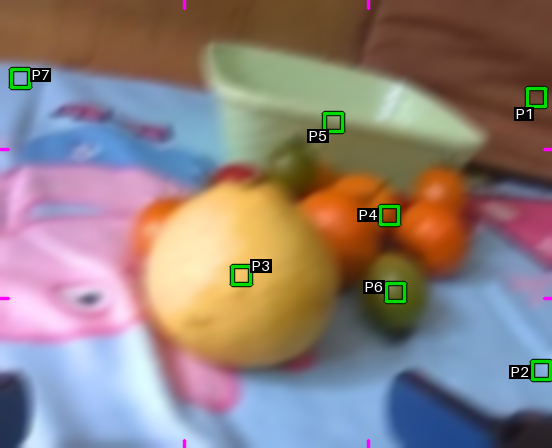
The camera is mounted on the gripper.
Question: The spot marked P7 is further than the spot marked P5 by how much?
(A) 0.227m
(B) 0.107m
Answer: (B)

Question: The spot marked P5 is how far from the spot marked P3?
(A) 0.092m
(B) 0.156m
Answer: (B)

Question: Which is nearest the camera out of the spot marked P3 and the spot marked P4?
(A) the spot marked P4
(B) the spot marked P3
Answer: (B)

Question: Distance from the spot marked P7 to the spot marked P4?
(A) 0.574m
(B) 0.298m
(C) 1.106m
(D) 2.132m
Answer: (B)

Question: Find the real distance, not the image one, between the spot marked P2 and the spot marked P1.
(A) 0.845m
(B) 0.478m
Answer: (B)

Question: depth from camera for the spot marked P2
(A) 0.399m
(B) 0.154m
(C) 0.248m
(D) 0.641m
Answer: (C)

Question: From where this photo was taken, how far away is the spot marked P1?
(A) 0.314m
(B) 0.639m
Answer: (B)

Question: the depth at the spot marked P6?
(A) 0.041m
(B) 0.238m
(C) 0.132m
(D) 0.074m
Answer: (B)

